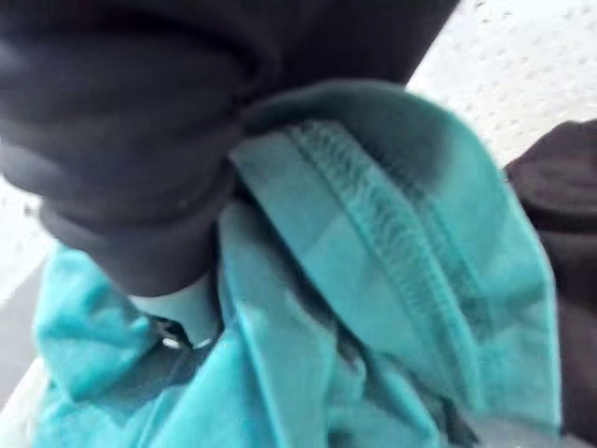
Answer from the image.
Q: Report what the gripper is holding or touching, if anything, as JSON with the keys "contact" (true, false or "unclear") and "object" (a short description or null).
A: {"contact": "unclear", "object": "teal cloth around the end of the dark-sleeved arm; its grip is hidden"}
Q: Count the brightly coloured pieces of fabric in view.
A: There is one brightly coloured piece of fabric.
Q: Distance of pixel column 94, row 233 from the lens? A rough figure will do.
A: 3 inches.
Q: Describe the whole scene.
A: A crumpled teal cloth with a stitched hem fills much of the view, and a dark, fabric-covered arm reaches down into it from the upper left. More dark material lies at the right edge, and a pale, speckled or dotted surface shows in the background. The picture is somewhat blurry.
